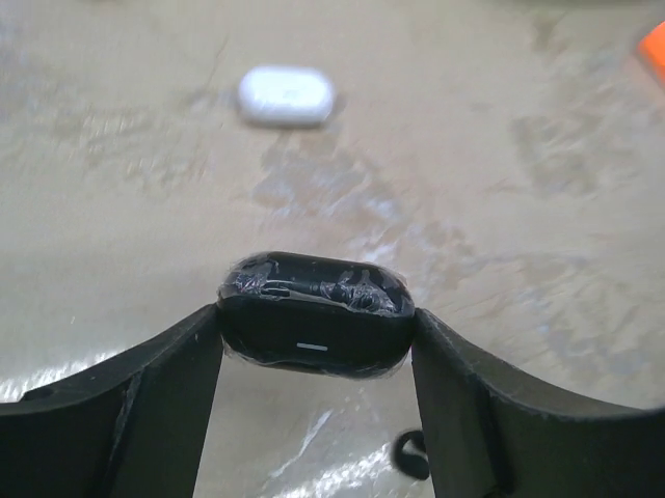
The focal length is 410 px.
Tell me whether the point at [314, 149] is closer to the camera than the point at [135, 470]. (Y/N)
Answer: N.
Give me the depth of the point at [141, 369].
Answer: 3.4 inches from the camera.
Work out how far the point at [314, 229] is from the camera's viewpoint.
Answer: It's about 10.6 inches away.
